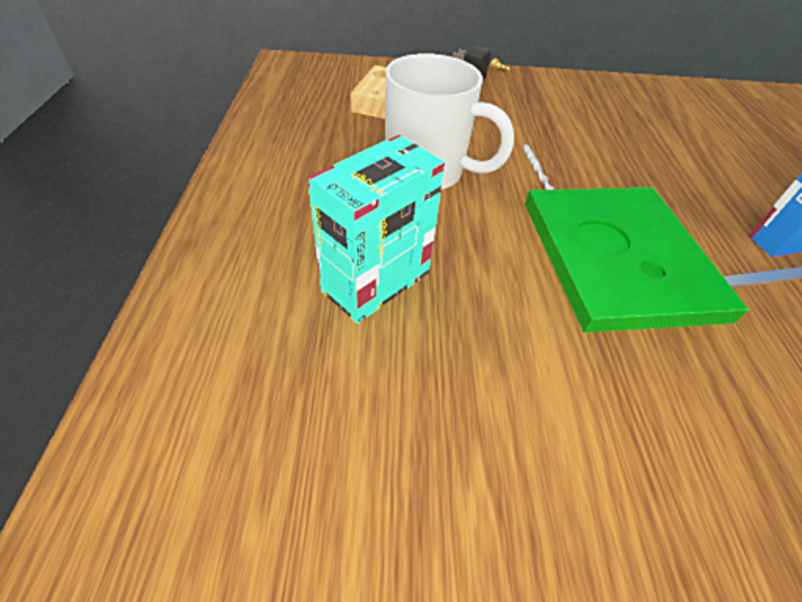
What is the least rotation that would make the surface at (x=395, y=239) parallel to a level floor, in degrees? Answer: 90 degrees
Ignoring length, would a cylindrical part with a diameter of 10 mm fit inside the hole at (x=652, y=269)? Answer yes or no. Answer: Yes
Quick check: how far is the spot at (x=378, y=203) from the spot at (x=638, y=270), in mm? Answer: 205 mm
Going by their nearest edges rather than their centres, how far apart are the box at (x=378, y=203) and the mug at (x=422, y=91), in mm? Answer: 76 mm
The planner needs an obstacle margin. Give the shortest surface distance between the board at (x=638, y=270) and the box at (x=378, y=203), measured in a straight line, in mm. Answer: 97 mm
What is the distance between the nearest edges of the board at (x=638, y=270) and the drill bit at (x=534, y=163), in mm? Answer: 11 mm
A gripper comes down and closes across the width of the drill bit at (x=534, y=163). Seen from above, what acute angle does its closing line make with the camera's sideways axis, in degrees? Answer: 12 degrees
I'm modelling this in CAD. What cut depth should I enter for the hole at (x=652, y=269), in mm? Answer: 3 mm
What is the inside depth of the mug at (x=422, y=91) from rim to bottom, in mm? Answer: 83 mm
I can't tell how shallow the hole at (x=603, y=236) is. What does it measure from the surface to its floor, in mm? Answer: 4 mm
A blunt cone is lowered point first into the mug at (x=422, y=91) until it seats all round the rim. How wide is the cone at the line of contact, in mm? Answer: 71 mm
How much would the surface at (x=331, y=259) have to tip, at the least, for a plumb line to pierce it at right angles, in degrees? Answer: 90 degrees
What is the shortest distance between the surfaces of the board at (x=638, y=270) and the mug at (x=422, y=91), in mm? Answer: 31 mm
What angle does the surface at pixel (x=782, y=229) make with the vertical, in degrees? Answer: 0 degrees
